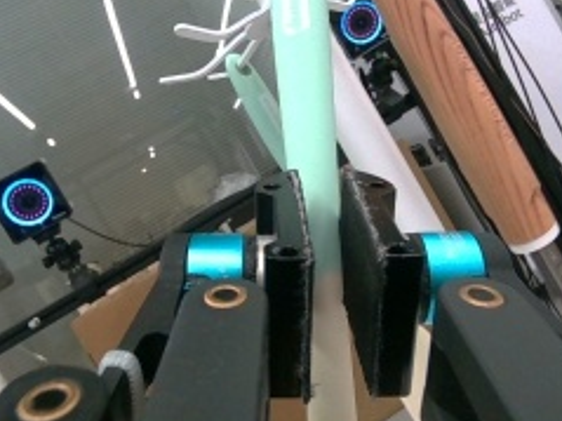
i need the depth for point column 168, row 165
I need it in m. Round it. 2.6 m.
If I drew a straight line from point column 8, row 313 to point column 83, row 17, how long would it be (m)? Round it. 1.5 m.
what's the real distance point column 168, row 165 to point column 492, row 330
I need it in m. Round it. 2.6 m.
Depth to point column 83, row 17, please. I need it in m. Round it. 2.5 m.
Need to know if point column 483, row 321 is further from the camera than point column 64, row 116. No.
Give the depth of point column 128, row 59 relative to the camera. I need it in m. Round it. 2.5 m.
